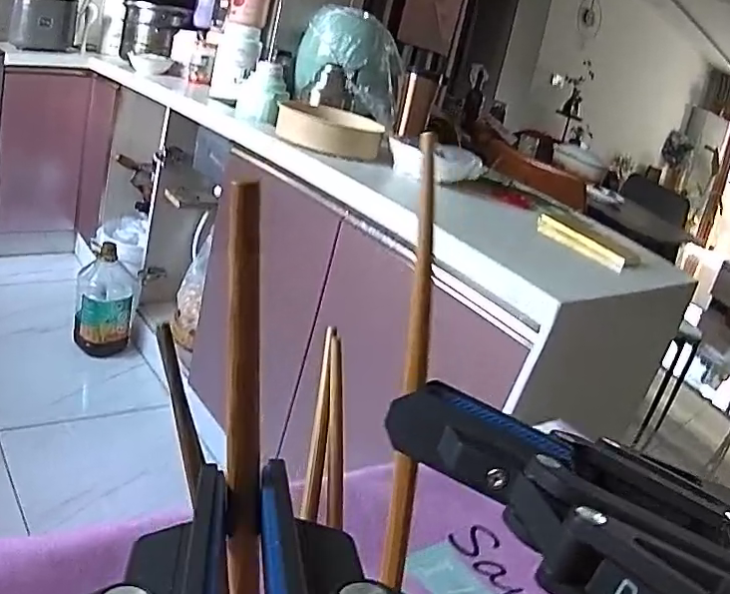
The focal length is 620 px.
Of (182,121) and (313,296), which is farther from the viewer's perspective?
(182,121)

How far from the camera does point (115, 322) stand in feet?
5.705

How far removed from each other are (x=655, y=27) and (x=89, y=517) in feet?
19.017

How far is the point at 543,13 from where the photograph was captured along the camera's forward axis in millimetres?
4463

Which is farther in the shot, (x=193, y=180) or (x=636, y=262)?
(x=193, y=180)

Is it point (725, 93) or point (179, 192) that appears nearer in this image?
point (179, 192)

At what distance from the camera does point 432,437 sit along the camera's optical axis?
201 mm

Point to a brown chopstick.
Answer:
[241, 318]

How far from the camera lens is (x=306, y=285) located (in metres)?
1.113

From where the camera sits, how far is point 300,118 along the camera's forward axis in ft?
3.816

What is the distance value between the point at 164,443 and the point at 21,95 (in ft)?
4.570

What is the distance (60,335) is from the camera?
1.763m

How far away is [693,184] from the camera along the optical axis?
17.266ft

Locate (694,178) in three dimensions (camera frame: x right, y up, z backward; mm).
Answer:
(3237, 1142, -5261)

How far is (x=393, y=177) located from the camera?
44.64 inches

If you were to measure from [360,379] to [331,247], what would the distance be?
0.754 feet

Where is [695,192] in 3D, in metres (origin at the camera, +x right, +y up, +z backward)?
(3.223, 1.006, -5.243)

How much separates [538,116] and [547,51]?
1.788 ft
